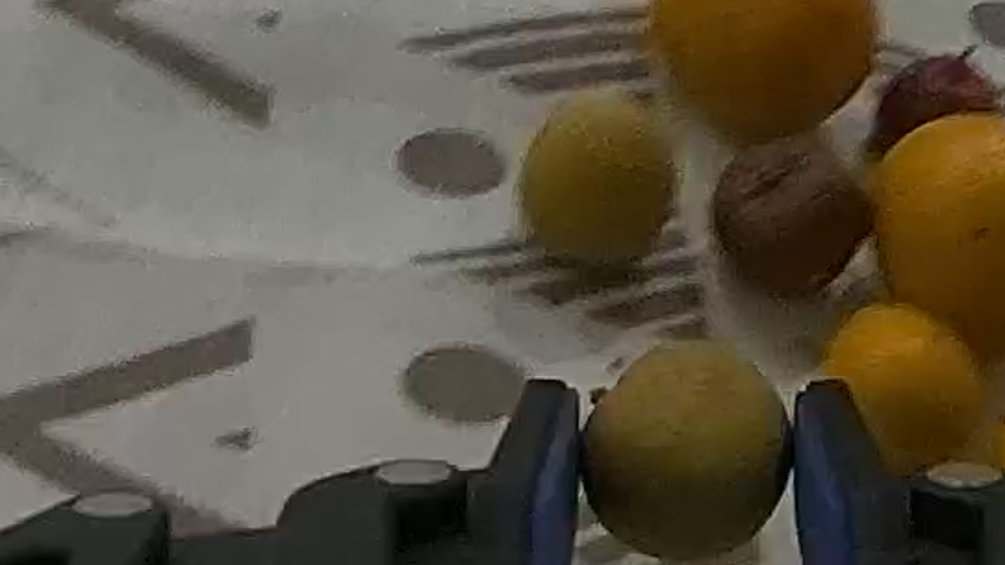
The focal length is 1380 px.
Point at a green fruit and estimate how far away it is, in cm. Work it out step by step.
Location: (690, 434)
Opposite edges: (685, 343), (685, 560)
Apparent span = 560 - 343 = 217 px
True span ~ 2.3 cm
Distance from the camera = focal length * true span / apparent span = 1380 * 2.3 / 217 = 14.6 cm
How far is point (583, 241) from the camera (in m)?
0.215
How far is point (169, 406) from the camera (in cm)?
17.9
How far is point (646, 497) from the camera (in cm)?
13.9
